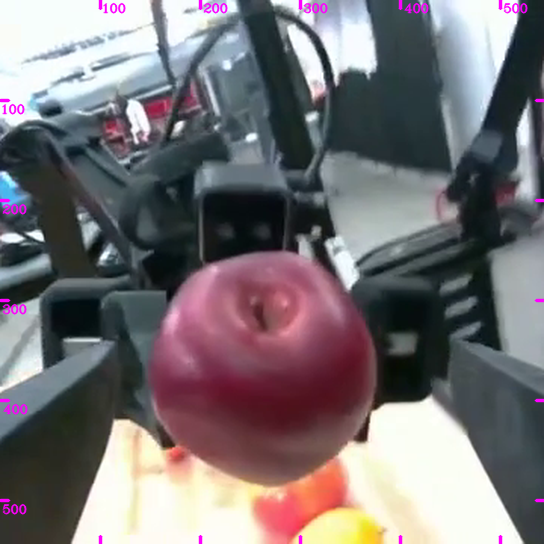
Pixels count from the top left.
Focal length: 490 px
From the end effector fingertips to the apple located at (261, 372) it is 1.9 centimeters.
